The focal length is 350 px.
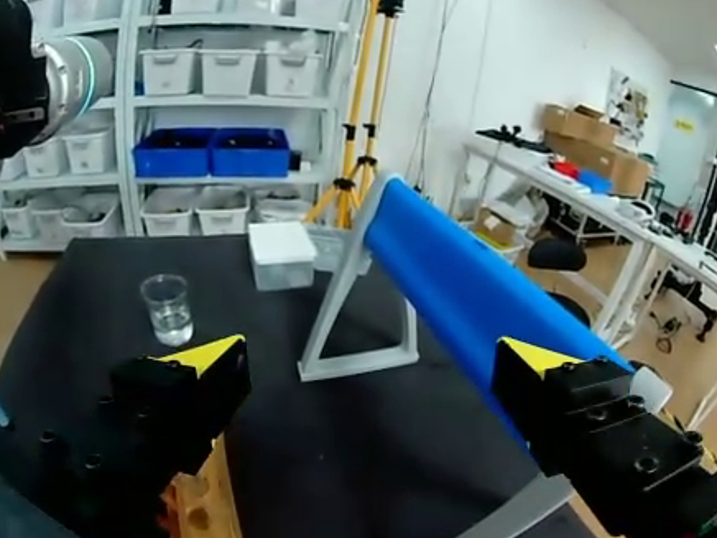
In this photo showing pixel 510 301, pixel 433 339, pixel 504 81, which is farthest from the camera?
pixel 504 81

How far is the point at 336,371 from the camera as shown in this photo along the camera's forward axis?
1.442 ft

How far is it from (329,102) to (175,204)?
113.3 centimetres

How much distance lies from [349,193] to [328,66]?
880mm

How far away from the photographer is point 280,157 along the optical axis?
168.9 cm

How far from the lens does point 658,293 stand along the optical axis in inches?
84.71

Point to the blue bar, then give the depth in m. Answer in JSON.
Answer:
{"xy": [439, 270], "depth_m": 0.236}

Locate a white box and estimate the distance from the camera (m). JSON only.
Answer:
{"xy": [283, 250], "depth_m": 0.577}

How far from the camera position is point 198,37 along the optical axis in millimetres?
1555

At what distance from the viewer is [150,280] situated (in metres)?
0.415

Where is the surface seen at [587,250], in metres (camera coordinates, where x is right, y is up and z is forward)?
(2.124, 0.101, 2.722)

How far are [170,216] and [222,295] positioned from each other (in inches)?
56.52

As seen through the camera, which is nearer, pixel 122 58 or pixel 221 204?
pixel 122 58

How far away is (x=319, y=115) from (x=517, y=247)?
5.205ft

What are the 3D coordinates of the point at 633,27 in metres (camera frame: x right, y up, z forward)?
(3.462, 2.863, 2.466)

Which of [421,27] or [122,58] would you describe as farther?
[421,27]

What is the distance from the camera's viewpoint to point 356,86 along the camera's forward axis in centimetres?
152.3

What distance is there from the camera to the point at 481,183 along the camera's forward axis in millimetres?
2870

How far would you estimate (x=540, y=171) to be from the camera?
1.749 meters

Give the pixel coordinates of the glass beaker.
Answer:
(166, 308)
